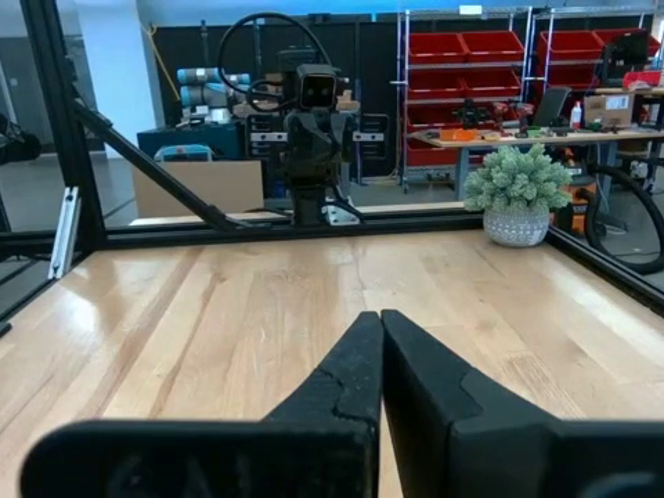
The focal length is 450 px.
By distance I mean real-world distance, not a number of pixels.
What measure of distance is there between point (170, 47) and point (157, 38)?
14.3 cm

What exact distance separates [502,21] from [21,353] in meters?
4.243

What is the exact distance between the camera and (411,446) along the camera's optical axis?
0.076 metres

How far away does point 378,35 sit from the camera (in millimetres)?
3940

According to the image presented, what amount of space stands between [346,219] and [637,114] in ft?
10.203

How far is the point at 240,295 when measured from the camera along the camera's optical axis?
0.554 m

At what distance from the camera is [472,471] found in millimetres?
51

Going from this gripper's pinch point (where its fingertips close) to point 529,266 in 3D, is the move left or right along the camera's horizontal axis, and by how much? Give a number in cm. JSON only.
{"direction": "right", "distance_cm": 25.5}

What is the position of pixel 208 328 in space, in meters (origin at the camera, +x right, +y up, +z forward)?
(-0.133, -0.086, 0.480)

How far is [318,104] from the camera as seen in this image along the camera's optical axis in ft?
1.877

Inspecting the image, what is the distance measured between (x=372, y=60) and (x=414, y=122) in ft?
2.183

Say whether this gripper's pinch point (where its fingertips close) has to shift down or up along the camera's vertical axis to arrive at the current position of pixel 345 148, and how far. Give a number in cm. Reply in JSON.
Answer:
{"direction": "up", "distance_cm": 14.4}

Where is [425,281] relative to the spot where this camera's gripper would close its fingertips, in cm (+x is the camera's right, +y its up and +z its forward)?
(10.9, -2.3, 46.3)

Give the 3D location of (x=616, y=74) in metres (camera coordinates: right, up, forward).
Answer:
(2.167, 1.334, 3.378)

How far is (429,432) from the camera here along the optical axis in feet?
0.215

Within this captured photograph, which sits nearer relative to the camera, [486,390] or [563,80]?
[486,390]

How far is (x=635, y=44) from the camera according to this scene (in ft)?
10.650

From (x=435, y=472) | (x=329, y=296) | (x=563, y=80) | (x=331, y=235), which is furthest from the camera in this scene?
(x=563, y=80)

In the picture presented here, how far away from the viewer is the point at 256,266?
64.0cm

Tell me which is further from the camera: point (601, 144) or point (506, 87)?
point (506, 87)

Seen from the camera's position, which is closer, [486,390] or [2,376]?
[486,390]

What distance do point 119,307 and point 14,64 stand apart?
4434 mm

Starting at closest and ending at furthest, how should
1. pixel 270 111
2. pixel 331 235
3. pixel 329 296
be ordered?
1. pixel 329 296
2. pixel 270 111
3. pixel 331 235

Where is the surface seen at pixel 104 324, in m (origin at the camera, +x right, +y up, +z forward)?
(-0.254, -0.084, 0.497)

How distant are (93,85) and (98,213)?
155.25 inches

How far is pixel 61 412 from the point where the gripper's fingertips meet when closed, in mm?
358

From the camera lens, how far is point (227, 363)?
41.7 cm
